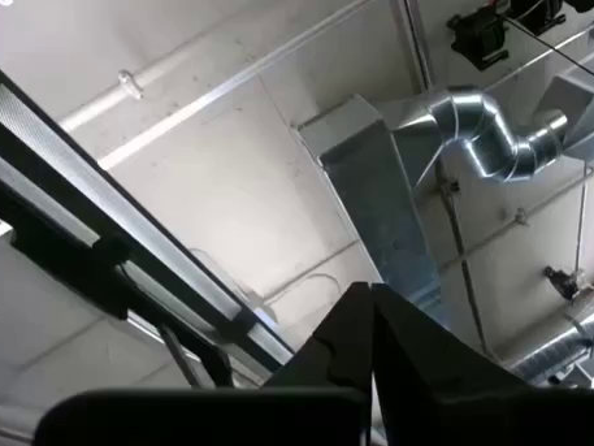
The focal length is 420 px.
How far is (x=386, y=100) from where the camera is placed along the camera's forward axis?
2417 millimetres

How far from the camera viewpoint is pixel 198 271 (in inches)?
65.78

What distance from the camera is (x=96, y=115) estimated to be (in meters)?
1.981

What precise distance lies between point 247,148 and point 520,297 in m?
3.336

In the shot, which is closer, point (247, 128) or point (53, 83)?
point (53, 83)

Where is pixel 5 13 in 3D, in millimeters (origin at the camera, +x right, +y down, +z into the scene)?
(-1081, -782, 1681)

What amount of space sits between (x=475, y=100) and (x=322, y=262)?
4.727ft

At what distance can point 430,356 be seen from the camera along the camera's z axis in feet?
0.217

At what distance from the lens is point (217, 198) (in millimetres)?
2462

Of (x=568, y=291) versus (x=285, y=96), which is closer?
(x=285, y=96)

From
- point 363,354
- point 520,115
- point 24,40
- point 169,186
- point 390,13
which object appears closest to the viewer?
point 363,354

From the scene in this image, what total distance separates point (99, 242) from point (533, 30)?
251.6 centimetres

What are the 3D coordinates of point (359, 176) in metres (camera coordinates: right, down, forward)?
(0.352, -0.260, 2.349)

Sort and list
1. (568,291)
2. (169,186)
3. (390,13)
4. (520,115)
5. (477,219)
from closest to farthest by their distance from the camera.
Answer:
(390,13) → (169,186) → (520,115) → (477,219) → (568,291)

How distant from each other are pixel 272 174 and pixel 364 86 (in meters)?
0.716

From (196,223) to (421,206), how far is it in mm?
1606

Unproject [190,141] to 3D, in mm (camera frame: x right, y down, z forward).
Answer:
(-534, -415, 2212)

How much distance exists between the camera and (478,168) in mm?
2702

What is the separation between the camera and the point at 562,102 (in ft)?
8.536

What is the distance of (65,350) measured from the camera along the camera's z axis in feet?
9.625

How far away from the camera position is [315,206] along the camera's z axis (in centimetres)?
270.5

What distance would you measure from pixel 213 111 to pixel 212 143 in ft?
0.584

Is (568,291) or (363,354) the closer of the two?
(363,354)
